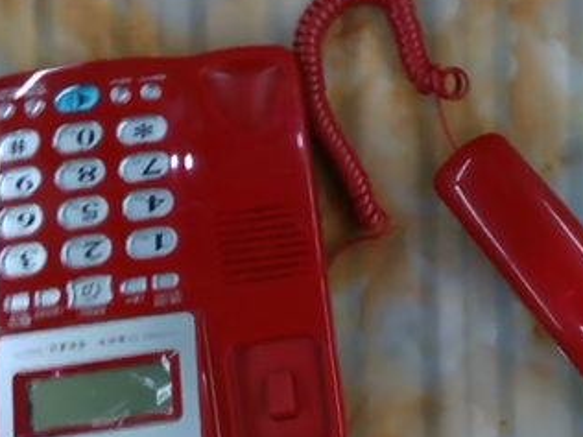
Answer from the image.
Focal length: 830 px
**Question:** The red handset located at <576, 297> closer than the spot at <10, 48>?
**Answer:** Yes.

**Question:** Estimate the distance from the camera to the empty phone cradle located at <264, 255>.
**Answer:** 16.0 inches.

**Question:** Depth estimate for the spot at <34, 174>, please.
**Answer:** 16.7 inches.

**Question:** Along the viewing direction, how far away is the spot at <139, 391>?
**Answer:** 15.6 inches.

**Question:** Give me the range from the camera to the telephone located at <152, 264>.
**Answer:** 16.1 inches.

